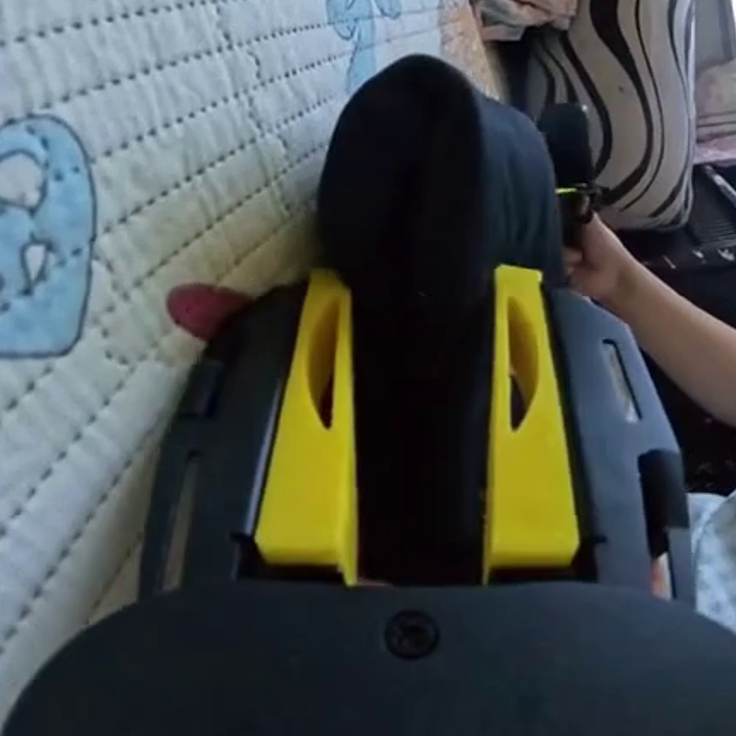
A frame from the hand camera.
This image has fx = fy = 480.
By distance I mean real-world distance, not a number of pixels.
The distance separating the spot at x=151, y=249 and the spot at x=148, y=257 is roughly 0.2cm.
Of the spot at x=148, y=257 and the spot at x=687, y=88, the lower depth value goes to the spot at x=148, y=257.
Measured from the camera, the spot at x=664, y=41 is 46.6cm away.
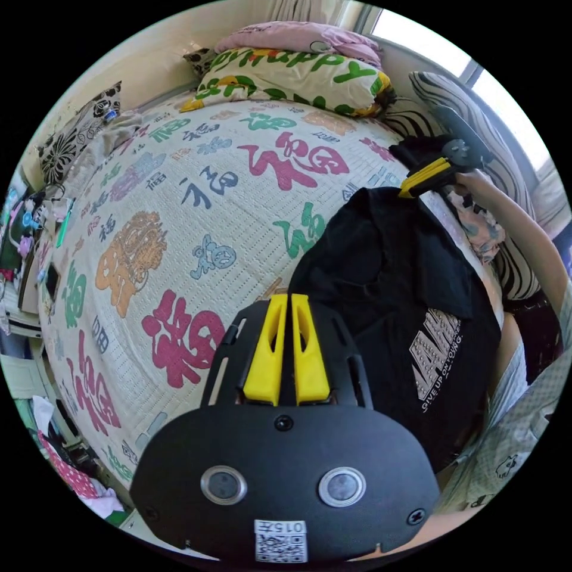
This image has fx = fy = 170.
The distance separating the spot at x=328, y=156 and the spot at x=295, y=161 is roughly 9.1cm.
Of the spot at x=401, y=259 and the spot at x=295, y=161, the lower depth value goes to the spot at x=401, y=259.
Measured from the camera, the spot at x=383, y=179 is 31.9cm away.
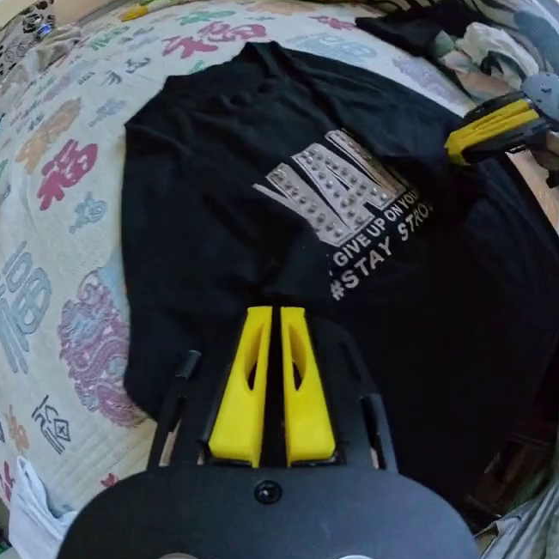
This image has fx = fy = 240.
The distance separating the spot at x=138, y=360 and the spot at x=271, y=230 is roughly 18.1cm.
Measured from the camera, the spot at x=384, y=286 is 22.7cm away.
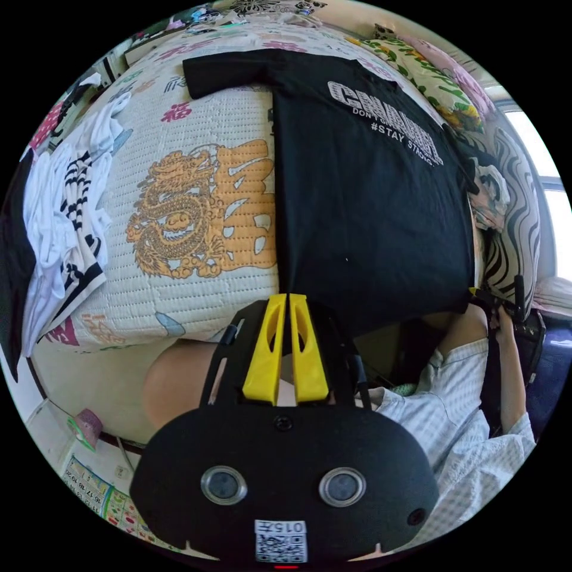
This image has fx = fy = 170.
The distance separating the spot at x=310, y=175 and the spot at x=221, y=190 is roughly 11.1cm.
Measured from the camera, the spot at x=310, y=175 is 18.2cm away.
